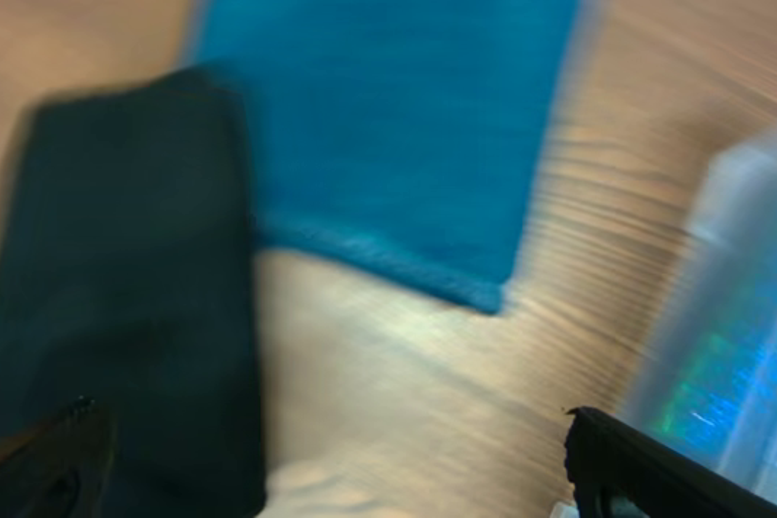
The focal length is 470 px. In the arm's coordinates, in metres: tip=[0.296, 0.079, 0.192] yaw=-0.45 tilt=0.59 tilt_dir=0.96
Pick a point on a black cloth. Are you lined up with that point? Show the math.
Black cloth: pixel (118, 322)
Spot straight below the gripper: (301, 352)
Gap right in the picture ≈ -0.093 m
Gap up in the picture ≈ 0.017 m
Picture right, in the arm's axes = (cos(yaw), sin(yaw)) = (cos(-0.45), sin(-0.45)) = (0.900, -0.435)
Picture up, in the arm's axes = (-sin(yaw), cos(yaw)) = (0.435, 0.900)
Move = gap right · picture right + gap up · picture up = -0.093 · (0.900, -0.435) + 0.017 · (0.435, 0.900) = (-0.076, 0.056) m
Goal = tip + move = (0.296, 0.079) + (-0.076, 0.056) = (0.220, 0.135) m
Length of the move = √((-0.076)² + 0.056²) = 0.094 m
Lined up (within 0.02 m)? 0.094 ≥ 0.02, so no
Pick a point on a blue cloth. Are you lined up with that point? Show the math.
Blue cloth: pixel (396, 83)
Spot straight below the gripper: (301, 352)
Gap right in the picture ≈ 0.047 m
Gap up in the picture ≈ 0.148 m
Picture right, in the arm's axes = (cos(yaw), sin(yaw)) = (cos(-0.45), sin(-0.45)) = (0.900, -0.435)
Picture up, in the arm's axes = (-sin(yaw), cos(yaw)) = (0.435, 0.900)
Move = gap right · picture right + gap up · picture up = 0.047 · (0.900, -0.435) + 0.148 · (0.435, 0.900) = (0.107, 0.113) m
Goal = tip + move = (0.296, 0.079) + (0.107, 0.113) = (0.403, 0.192) m
Length of the move = √(0.107² + 0.113²) = 0.156 m
Lined up (within 0.02 m)? 0.156 ≥ 0.02, so no
